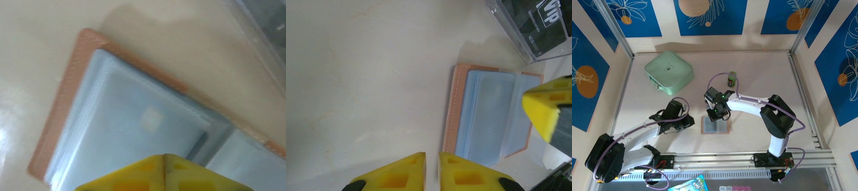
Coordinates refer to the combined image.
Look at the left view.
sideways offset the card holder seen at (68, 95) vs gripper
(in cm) 5.3 cm left
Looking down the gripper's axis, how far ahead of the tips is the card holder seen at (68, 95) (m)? 0.040 m
